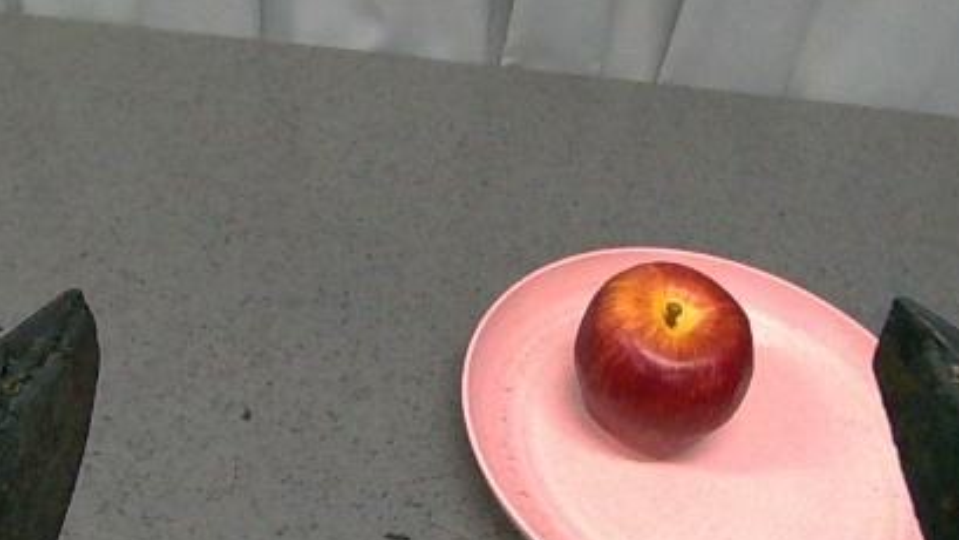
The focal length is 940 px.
Suppose a robot drags the apple a little to the right. Relative to the image, is that toward the centre or away from the centre?
Answer:
away from the centre
If the apple gets towed away from the middle of the image, which side goes last, right or left?
Answer:
left
